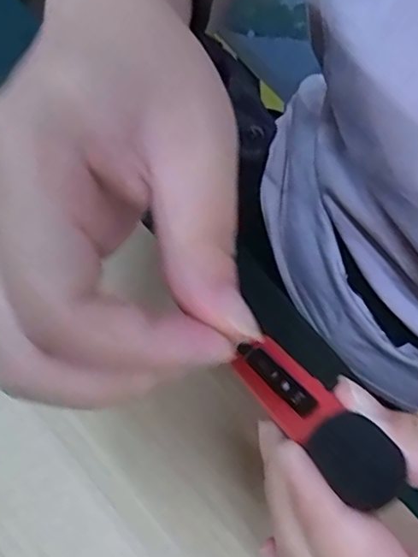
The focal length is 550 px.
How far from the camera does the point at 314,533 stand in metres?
0.120

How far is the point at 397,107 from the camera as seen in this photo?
0.248 m

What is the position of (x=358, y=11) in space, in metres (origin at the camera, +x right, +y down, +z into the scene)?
(0.061, -0.105, 0.243)

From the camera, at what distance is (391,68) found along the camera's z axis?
0.797 feet

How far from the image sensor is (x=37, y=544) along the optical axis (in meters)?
0.210

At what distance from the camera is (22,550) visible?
20.9cm

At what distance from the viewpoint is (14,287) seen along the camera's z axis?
0.127 meters

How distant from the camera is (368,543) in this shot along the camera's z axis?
0.110 metres

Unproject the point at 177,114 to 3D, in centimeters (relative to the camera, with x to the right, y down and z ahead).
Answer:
(-0.8, -3.9, 14.4)

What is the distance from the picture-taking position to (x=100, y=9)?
0.171m

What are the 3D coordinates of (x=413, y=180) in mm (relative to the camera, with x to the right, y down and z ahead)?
(91, -41, 253)

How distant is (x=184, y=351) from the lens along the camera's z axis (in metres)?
0.127
